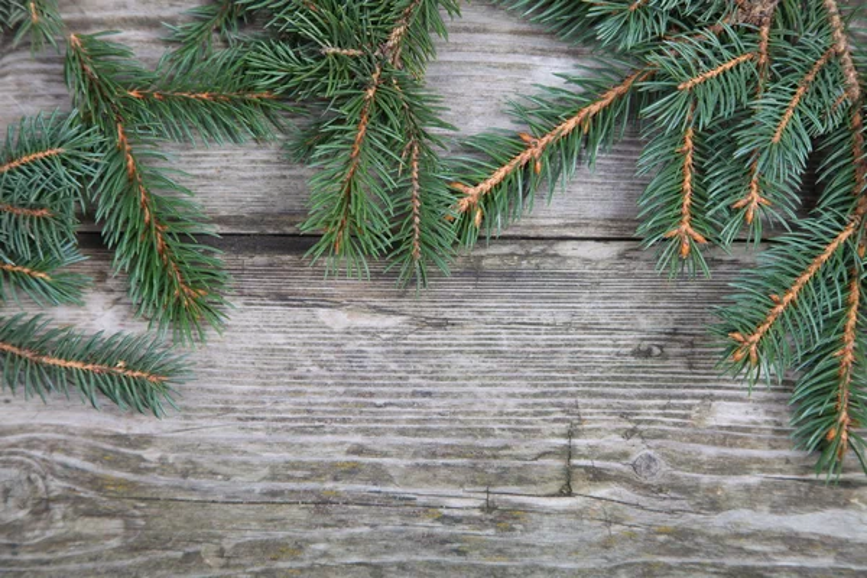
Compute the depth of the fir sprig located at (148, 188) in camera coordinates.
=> Maybe 50.1 cm.
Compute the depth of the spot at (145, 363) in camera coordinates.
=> Maybe 51.6 cm.
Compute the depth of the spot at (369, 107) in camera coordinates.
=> Maybe 48.3 cm.
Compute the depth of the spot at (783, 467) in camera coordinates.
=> Maybe 52.3 cm.
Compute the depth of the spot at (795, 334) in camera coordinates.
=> Maybe 49.7 cm.
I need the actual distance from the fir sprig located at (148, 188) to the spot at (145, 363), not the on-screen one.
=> That's roughly 9.0 cm.
